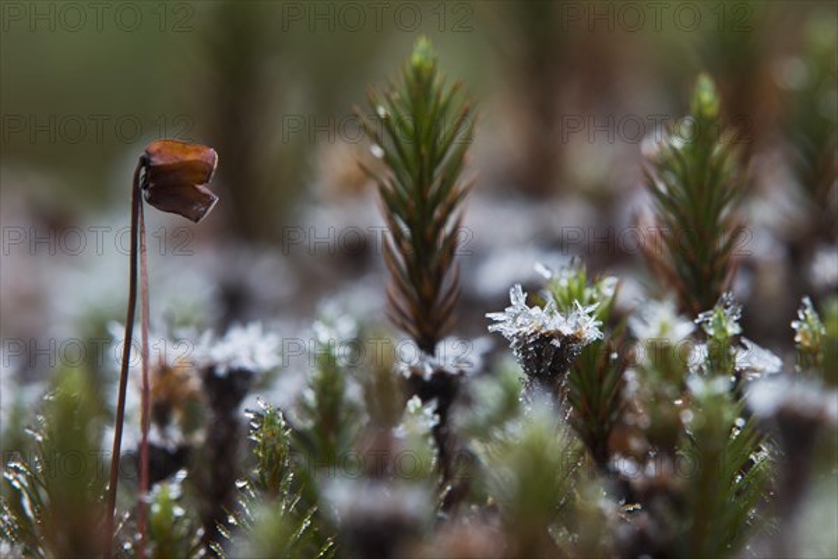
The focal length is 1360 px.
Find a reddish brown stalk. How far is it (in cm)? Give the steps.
Position in the image: (145, 391)
Opposite edges: (140, 204), (143, 556)
Span in pixels = √((143 - 140)² + (556 - 204)²) = 352 px
True span ≈ 3.0 cm
Depth = focal length · true span / span in pixels = 1360 · 3.0 / 352 = 11.6 cm
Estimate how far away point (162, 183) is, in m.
0.120
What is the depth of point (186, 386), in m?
0.137
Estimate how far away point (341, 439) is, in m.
0.128
